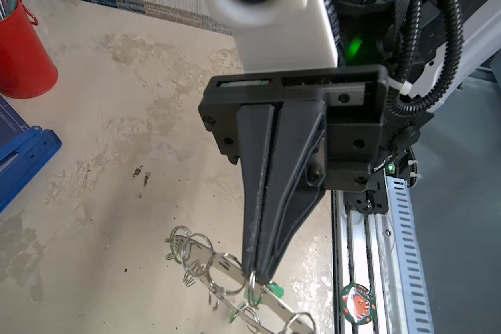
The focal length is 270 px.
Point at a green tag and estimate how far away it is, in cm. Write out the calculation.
Position in the image: (358, 302)
Edge pixels: (342, 306), (375, 300)
Span in the image = √((375 − 342)² + (306 − 300)²) = 34 px
Actual span ≈ 4.9 cm
Depth = focal length × actual span ÷ span in the image = 270 × 4.9 ÷ 34 = 38.9 cm
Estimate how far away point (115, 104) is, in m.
0.465
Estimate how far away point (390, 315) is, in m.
0.372
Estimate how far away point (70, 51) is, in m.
0.505
